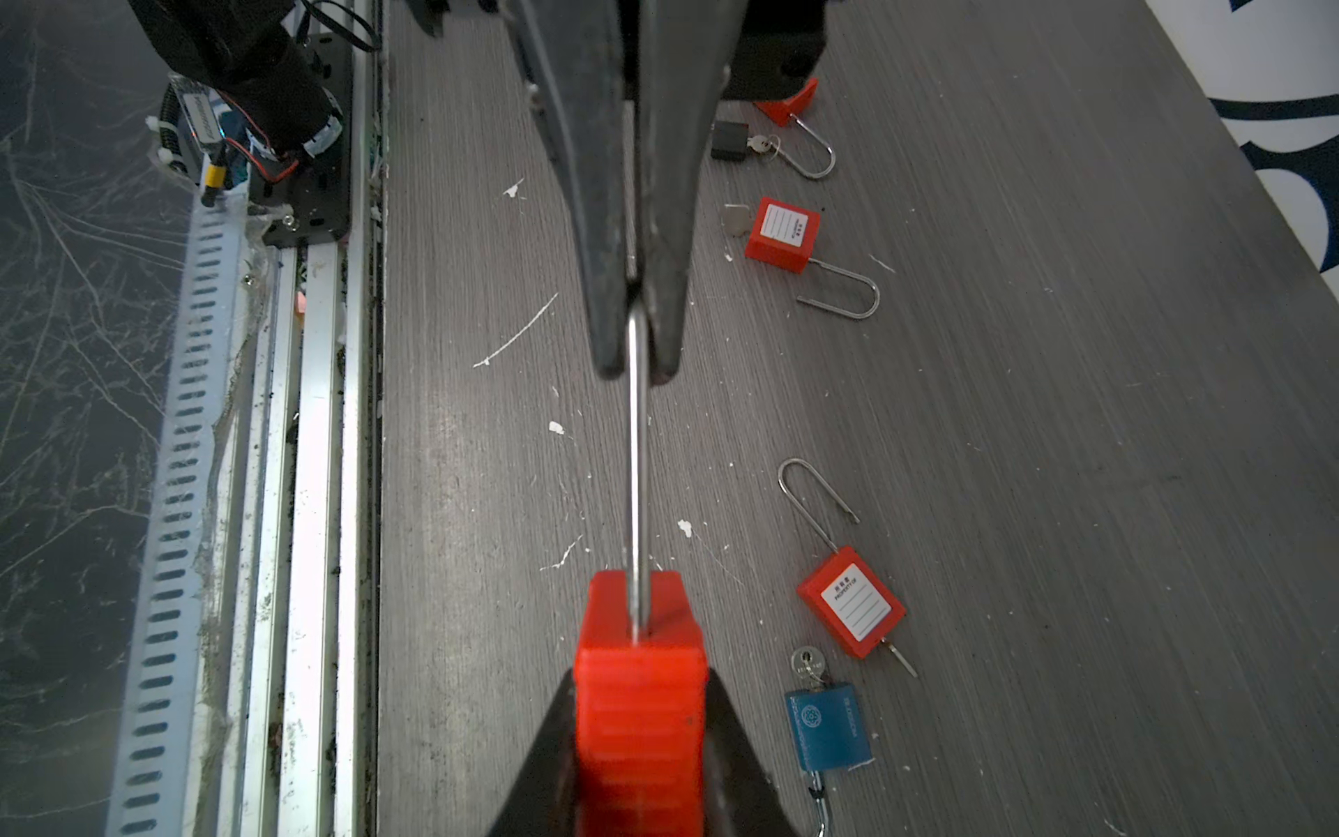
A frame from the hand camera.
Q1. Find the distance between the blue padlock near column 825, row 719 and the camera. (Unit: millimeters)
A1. 256 mm from the camera.

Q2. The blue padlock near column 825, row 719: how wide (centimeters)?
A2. Roughly 3.9 cm.

